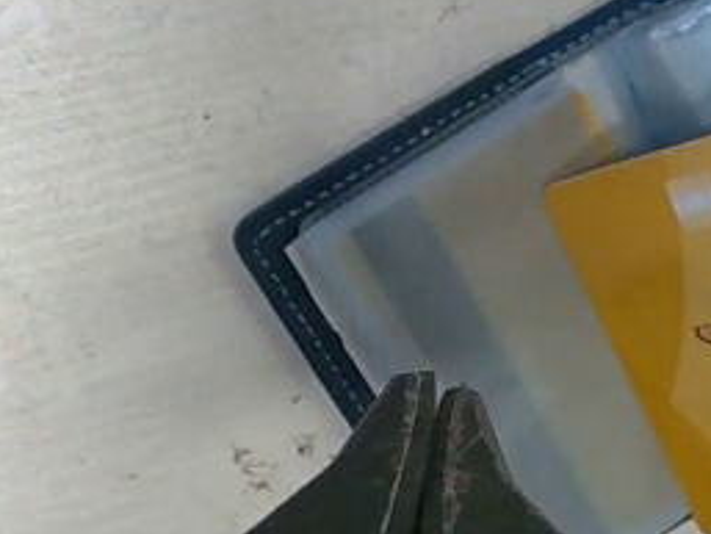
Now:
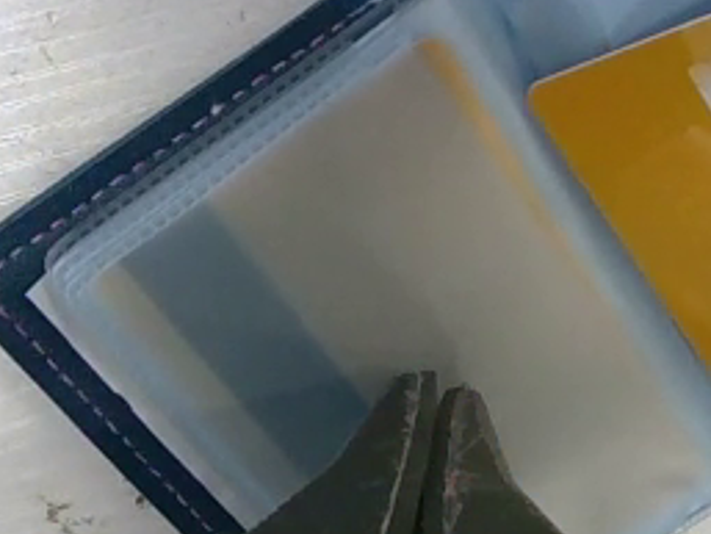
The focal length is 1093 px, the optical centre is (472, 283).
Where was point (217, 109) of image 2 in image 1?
[375, 159]
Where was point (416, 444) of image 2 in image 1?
on the gripper
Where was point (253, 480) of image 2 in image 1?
hidden
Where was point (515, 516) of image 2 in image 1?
on the gripper
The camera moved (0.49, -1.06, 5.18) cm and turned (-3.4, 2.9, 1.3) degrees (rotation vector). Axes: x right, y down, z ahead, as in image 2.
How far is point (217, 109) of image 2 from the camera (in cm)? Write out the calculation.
Same point in image 1: (375, 159)
Lens distortion: small
Without the rotation = (375, 159) rotated by (3.4, -2.9, -1.3) degrees = (314, 95)
Disparity in x = 314 - 217 = 97 px
Pixels from centre = 314 - 472 = -158 px
Depth = (focal length · move right - pixels from centre · move ahead) / disparity = (1093 · 0.49 - (-158) · 5.18) / 97 = (535.57 - (-818.44)) / 97 = 1354.01 / 97 = 14.0 cm
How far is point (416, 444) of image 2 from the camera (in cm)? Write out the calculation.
Same point in image 1: it moves with the camera, so can't triangulate
Depth by eye ≈ 11.7 cm
